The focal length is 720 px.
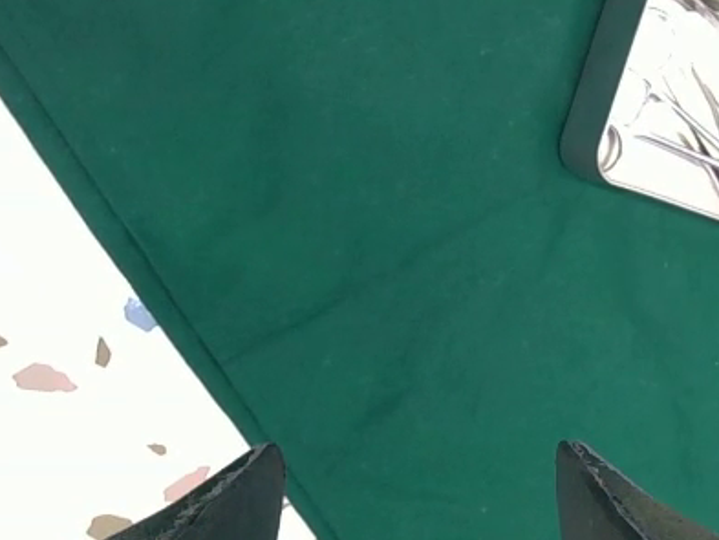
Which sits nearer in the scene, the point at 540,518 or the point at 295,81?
the point at 295,81

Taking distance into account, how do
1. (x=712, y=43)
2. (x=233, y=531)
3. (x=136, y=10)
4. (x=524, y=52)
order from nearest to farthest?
(x=233, y=531), (x=136, y=10), (x=524, y=52), (x=712, y=43)

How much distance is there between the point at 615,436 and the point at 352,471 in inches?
5.99

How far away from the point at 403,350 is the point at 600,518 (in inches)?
8.55

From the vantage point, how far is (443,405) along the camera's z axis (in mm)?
331

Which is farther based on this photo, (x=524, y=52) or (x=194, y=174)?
(x=524, y=52)

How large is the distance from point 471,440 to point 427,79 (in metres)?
0.170

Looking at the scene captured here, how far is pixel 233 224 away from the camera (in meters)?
0.278

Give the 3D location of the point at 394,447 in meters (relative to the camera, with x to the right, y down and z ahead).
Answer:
(0.016, 0.083, 0.329)

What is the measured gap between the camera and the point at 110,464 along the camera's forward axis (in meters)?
0.291

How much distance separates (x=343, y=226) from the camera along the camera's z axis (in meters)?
0.290

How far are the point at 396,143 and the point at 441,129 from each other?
2.0 centimetres

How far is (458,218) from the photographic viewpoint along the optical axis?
305 millimetres

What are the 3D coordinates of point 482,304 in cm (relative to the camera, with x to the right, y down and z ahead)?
(5.6, 1.6, 32.1)

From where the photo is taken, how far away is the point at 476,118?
0.294m

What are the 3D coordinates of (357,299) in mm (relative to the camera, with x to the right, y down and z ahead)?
(0, 13, 302)

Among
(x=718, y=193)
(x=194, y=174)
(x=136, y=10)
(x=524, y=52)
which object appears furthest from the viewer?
(x=718, y=193)

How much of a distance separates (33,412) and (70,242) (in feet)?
0.218

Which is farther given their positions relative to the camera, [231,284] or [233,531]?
[231,284]

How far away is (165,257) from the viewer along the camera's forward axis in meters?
0.274

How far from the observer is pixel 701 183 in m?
0.337

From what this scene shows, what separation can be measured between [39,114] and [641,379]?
29.9 cm

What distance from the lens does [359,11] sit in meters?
0.269
